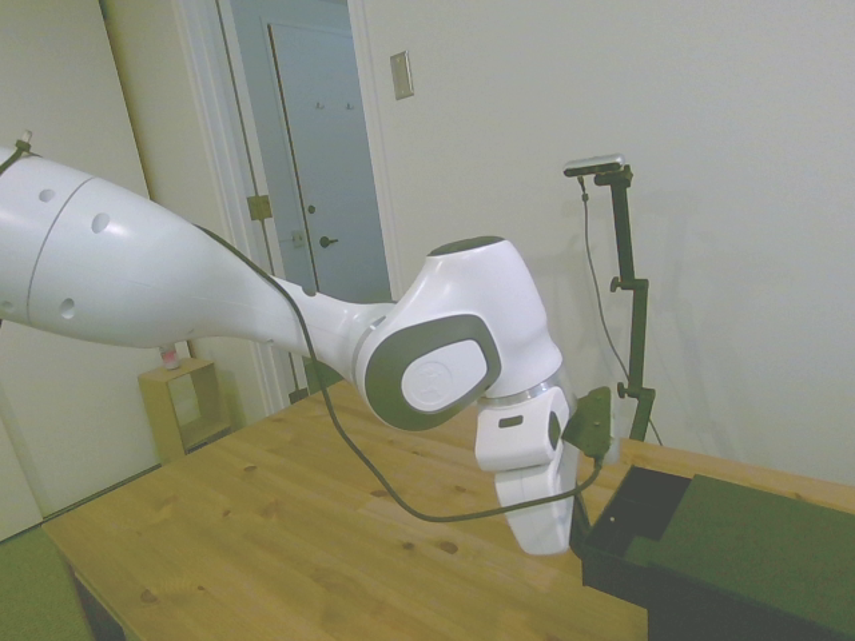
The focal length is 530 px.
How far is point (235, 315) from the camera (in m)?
0.444
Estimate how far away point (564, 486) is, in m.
0.463
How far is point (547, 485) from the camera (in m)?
0.408
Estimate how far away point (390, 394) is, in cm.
39.6
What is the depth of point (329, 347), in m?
0.500
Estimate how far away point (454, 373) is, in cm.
40.2
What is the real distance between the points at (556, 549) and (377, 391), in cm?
19.1
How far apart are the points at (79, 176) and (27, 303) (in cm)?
8.7
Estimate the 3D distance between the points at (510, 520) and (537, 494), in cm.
3.4
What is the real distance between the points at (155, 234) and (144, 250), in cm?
1.4
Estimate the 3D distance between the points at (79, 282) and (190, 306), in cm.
6.9
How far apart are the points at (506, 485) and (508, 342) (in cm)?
11.5
